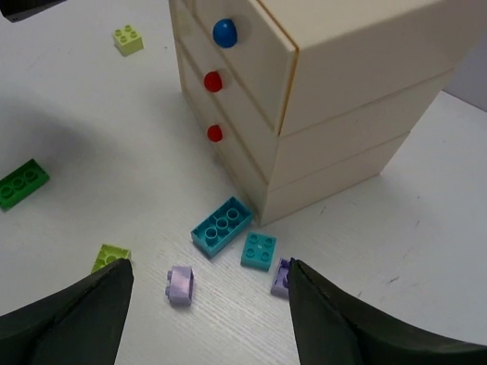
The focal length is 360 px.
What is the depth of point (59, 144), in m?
0.462
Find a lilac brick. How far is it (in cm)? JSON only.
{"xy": [180, 284], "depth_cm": 35.5}
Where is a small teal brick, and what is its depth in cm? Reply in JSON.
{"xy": [259, 251], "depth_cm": 38.4}
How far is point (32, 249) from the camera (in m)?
0.403
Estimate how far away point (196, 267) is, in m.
0.396
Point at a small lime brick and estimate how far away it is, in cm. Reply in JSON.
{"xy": [127, 39], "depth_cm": 51.4}
